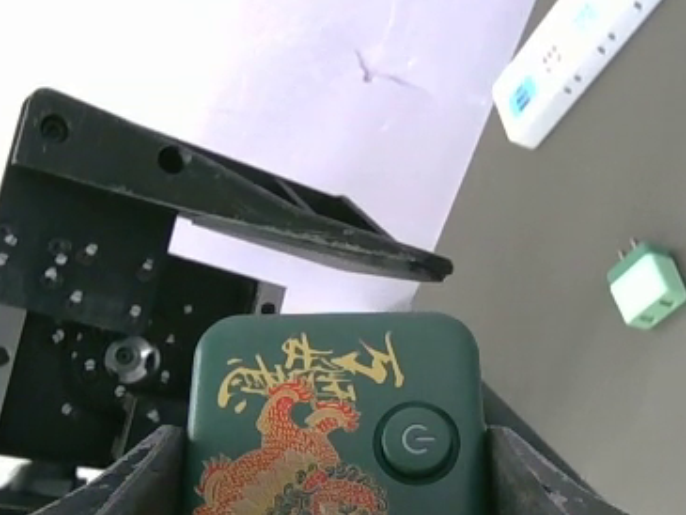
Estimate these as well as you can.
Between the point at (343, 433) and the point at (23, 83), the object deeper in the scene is the point at (23, 83).
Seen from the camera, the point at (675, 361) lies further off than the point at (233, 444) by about 35.5 cm.
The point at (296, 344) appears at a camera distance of 13.1 cm.
